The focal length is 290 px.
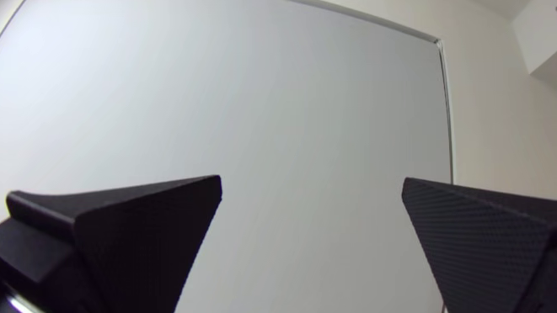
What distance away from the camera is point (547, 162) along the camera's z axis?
0.773 metres

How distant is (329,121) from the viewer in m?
0.739

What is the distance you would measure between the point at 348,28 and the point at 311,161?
458 mm

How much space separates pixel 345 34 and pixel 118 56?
710 mm

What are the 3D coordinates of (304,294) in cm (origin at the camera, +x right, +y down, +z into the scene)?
(5.1, 32.5, 61.7)

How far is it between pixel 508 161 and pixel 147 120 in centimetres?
112.0

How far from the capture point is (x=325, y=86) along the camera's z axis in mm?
768

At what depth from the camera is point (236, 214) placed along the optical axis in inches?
25.87

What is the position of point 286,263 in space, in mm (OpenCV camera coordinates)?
(14, 248, 635)

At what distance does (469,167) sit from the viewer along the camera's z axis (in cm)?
73.1

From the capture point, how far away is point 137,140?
26.78 inches

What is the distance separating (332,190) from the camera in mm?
690

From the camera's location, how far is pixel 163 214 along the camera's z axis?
0.249 feet

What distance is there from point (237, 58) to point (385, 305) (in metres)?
0.764

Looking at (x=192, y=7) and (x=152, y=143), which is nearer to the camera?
(x=152, y=143)

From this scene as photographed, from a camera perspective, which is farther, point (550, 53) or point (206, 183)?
point (550, 53)

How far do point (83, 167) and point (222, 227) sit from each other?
0.406 m

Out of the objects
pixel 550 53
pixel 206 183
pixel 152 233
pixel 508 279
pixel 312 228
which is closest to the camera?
pixel 508 279

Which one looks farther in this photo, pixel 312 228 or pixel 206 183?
pixel 312 228

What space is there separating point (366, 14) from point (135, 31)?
0.763 metres

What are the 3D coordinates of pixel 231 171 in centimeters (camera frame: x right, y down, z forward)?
(-11.2, 3.6, 68.4)

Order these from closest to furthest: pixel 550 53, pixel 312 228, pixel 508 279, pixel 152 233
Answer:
pixel 508 279
pixel 152 233
pixel 312 228
pixel 550 53

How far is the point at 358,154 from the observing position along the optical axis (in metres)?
0.721
